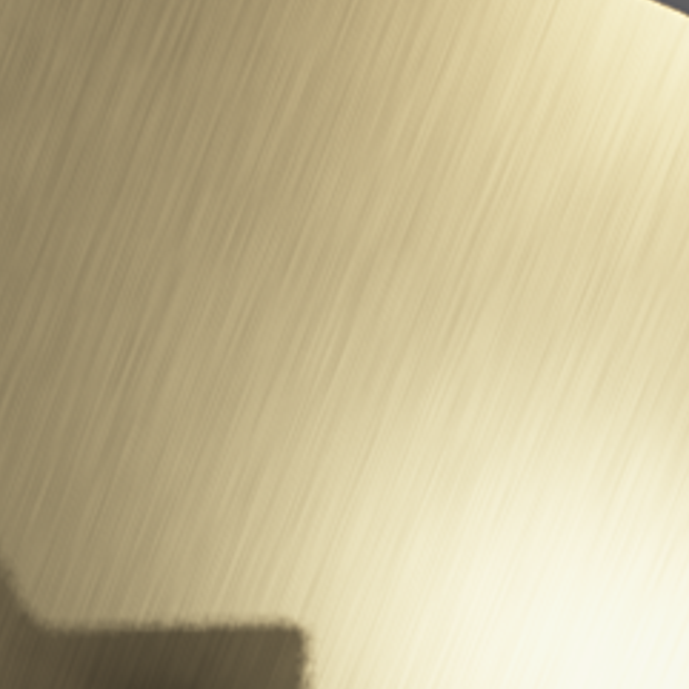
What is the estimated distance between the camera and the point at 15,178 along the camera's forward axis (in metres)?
0.130

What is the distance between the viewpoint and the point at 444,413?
140 millimetres

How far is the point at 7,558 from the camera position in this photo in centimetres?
12.7

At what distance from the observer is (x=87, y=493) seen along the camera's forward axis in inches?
5.11
